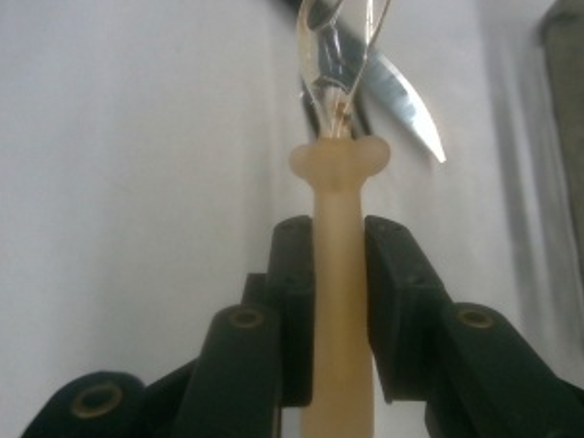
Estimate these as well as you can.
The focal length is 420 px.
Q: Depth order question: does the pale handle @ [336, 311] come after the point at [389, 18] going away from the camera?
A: No.
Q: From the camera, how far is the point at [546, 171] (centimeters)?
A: 16.7
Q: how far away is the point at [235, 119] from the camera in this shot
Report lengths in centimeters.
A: 17.5
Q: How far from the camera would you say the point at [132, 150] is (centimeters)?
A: 17.4
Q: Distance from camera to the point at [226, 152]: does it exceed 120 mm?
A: Yes.
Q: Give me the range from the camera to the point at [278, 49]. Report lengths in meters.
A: 0.182
